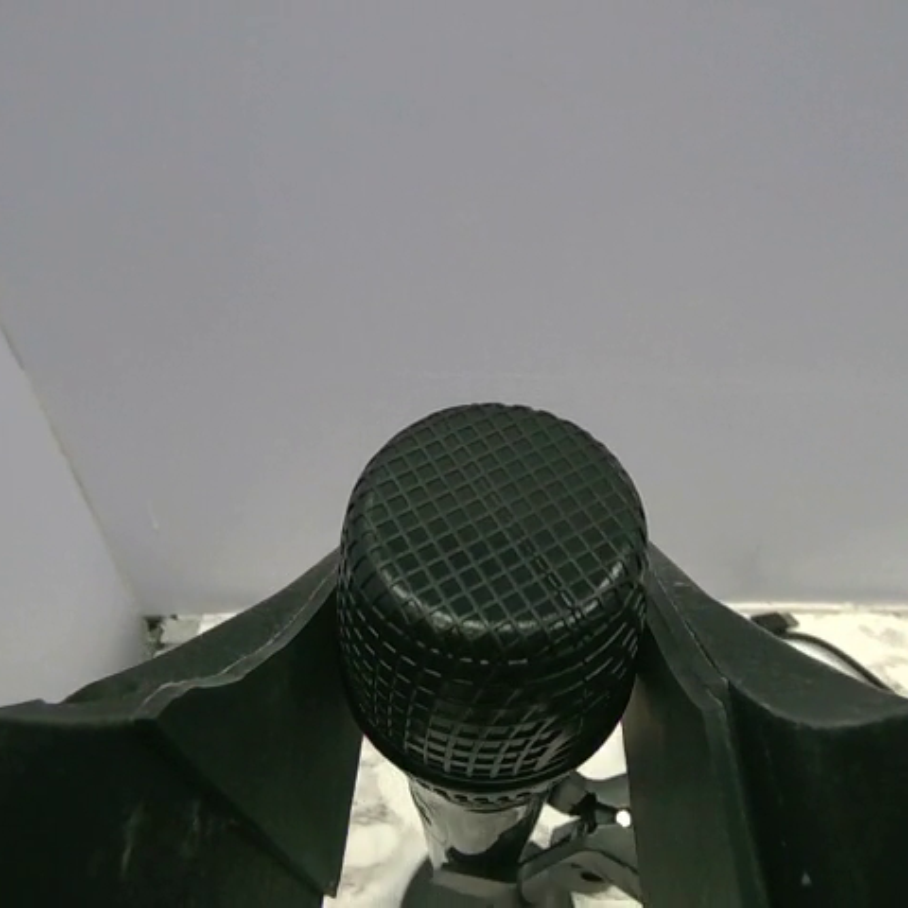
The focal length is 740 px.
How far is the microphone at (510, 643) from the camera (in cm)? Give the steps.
Actual size ≈ 4.1 cm
Opposite edges: (340, 636), (636, 649)
Apparent size = √((636 - 340)² + (649 - 636)²) = 296 px
Depth = focal length · actual size / apparent size = 740 · 4.1 / 296 = 10.2 cm
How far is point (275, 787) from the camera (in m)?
0.080
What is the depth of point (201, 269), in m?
0.419
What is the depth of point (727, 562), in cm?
63.2
